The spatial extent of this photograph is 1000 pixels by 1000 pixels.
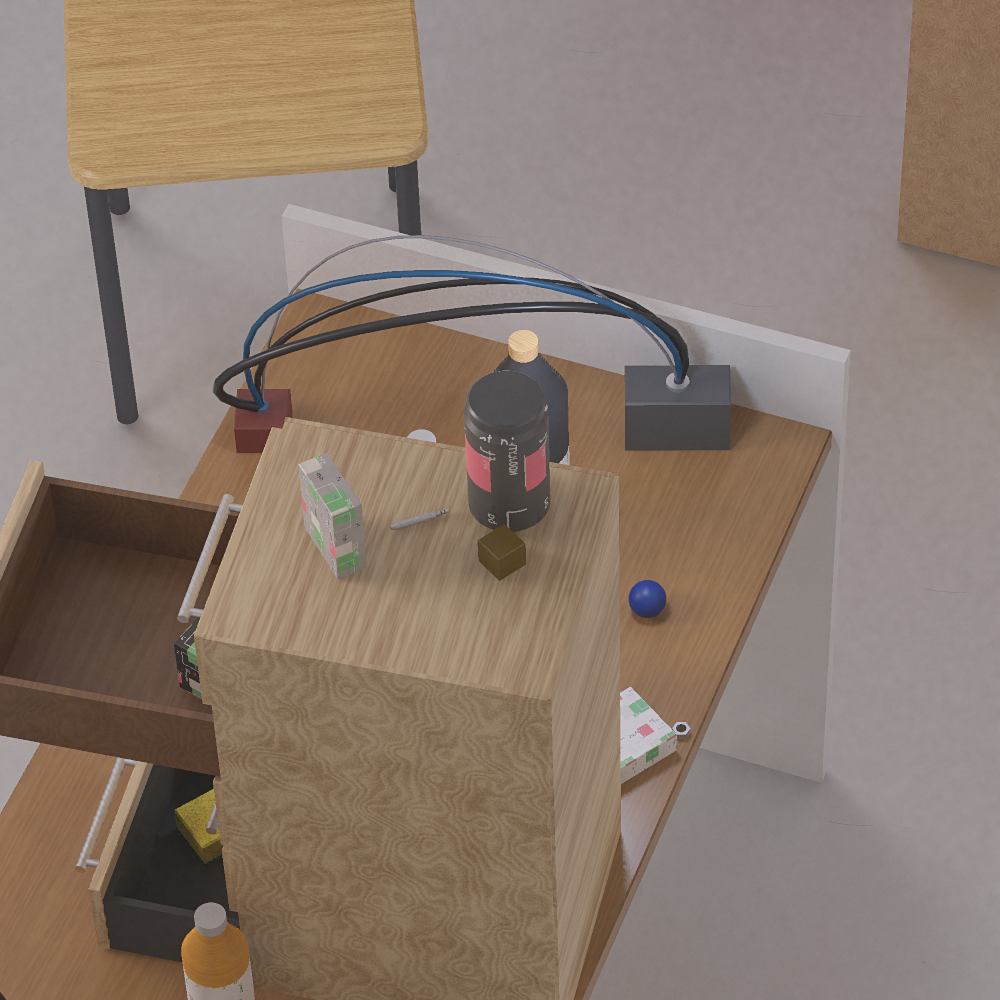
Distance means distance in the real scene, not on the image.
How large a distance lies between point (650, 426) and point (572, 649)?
0.84m

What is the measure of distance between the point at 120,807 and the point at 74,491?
1.105 ft

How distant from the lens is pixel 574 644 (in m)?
3.71

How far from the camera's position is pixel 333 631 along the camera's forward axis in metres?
3.69

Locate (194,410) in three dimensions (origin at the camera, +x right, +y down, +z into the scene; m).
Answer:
(-0.396, -0.116, 5.447)

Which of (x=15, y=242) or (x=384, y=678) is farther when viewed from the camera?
(x=15, y=242)

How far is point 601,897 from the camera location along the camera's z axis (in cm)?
415.5

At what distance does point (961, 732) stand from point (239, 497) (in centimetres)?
105.0

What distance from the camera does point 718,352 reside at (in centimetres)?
452.6

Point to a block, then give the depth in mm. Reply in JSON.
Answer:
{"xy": [501, 552], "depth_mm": 3704}

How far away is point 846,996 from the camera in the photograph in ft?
15.86

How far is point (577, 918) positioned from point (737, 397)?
776mm

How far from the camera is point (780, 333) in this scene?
4494mm

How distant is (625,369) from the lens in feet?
14.81

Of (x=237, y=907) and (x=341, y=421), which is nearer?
(x=237, y=907)

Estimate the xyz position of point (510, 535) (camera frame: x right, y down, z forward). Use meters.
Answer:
(0.009, 0.031, 3.716)

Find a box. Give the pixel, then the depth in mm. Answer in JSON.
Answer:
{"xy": [332, 515], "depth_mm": 3661}

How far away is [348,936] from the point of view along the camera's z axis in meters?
3.99

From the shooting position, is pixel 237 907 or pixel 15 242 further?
pixel 15 242
